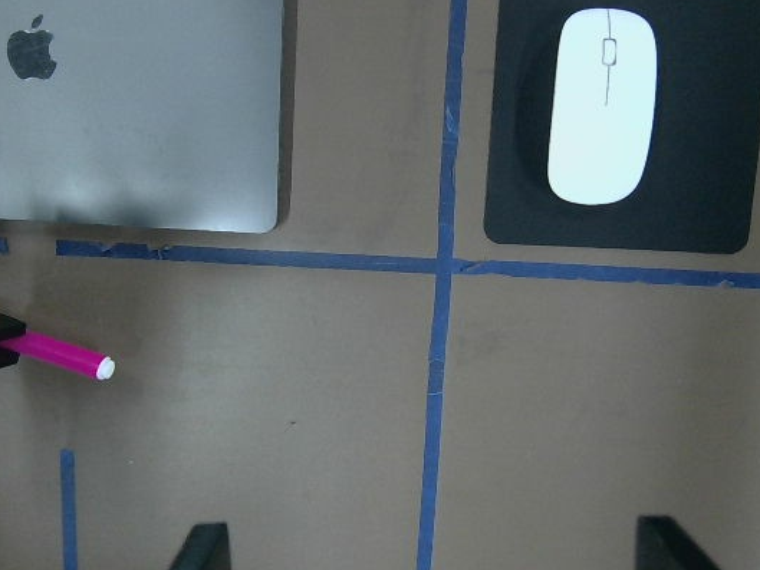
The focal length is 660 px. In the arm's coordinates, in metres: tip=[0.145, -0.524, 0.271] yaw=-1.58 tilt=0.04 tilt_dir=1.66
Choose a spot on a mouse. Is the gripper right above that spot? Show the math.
Mouse: at (608, 49)
Going straight down, the gripper lands at: (417, 342)
Error right in the image: about 0.111 m
Error up in the image: about 0.176 m
Image right, in the arm's axes = (cos(yaw), sin(yaw)) = (cos(-1.58), sin(-1.58)) = (-0.009, -1.000)
Image up, in the arm's axes = (-sin(yaw), cos(yaw)) = (1.000, -0.009)
Move = error right * image right + error up * image up = 0.111 * (-0.009, -1.000) + 0.176 * (1.000, -0.009) = (0.175, -0.113) m
New position = tip + move = (0.145, -0.524) + (0.175, -0.113) = (0.320, -0.637) m
Length of the move = sqrt(0.175^2 + (-0.113)^2) = 0.208 m
Lined up (within 0.02 m)? 0.208 >= 0.02, so no
